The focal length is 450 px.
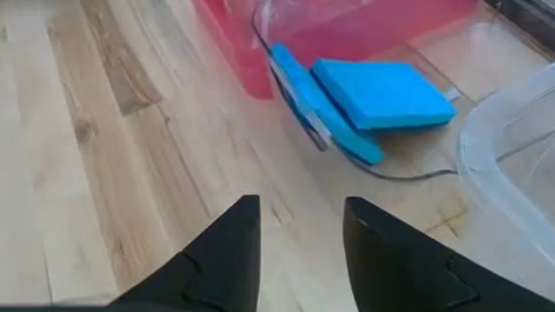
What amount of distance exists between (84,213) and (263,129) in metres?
0.160

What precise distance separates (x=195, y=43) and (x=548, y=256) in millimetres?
381

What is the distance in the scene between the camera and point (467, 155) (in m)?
0.177

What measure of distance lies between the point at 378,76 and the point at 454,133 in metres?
0.082

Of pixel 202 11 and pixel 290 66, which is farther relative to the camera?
pixel 202 11

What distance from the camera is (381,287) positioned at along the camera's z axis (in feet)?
0.269

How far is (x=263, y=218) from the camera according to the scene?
336 millimetres

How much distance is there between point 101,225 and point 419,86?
27.0cm

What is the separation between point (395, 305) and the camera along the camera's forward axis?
77mm

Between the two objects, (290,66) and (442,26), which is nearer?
(290,66)

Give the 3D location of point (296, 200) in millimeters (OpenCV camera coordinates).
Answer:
(14, 33, 342)

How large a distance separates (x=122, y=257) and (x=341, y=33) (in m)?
0.247

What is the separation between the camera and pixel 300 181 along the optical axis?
351 millimetres

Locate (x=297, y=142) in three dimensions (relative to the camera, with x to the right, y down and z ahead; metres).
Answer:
(0.016, -0.011, 0.373)

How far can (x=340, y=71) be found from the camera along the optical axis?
0.328 metres

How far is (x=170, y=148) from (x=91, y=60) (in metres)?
0.160

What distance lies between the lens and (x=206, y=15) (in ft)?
1.377

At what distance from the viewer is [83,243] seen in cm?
33.7

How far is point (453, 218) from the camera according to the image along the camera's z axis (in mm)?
323

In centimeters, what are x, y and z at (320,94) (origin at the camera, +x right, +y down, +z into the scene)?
(2.9, -4.2, 30.4)
